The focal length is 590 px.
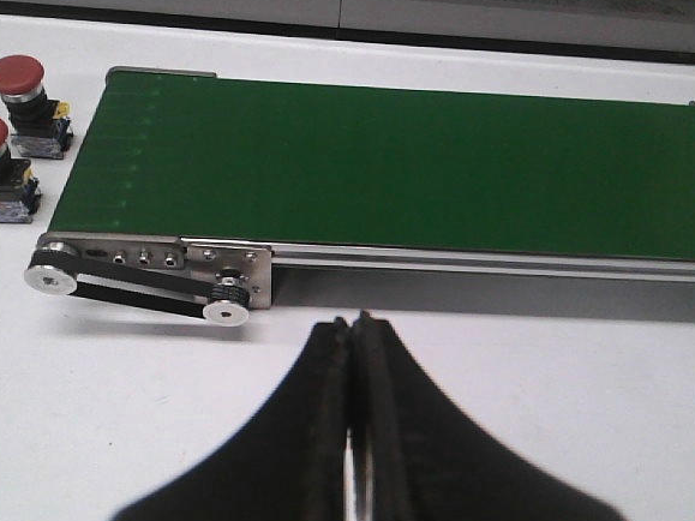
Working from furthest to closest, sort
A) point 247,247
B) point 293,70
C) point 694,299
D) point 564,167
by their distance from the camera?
1. point 293,70
2. point 694,299
3. point 564,167
4. point 247,247

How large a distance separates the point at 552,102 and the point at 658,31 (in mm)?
233

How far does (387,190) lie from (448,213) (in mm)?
41

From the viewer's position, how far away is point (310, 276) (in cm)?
41.8

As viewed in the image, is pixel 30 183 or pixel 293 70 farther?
pixel 293 70

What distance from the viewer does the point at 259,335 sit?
38.8 centimetres

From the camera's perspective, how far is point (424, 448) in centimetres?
7.2

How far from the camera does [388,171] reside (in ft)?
1.265

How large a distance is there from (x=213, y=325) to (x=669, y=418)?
0.293m

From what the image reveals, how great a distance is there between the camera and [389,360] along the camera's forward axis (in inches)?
3.90

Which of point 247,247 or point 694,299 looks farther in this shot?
point 694,299

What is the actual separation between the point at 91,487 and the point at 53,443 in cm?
3.5

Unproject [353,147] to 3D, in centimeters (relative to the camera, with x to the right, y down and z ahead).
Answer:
(0.4, -7.7, 39.6)

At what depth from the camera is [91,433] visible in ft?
1.124

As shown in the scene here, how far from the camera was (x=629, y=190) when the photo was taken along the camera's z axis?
1.282 feet

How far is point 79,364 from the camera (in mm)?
365

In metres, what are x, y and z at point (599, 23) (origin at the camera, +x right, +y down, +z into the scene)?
(0.247, -0.232, 0.568)

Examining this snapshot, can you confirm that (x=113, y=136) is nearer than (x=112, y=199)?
No

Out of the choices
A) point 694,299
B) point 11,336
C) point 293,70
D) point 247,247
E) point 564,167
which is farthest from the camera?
point 293,70

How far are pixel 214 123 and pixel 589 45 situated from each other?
0.411 meters

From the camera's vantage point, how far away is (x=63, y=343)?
1.221 ft

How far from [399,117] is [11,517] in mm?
332

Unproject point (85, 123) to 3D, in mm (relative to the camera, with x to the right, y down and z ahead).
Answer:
(-217, -114, 485)
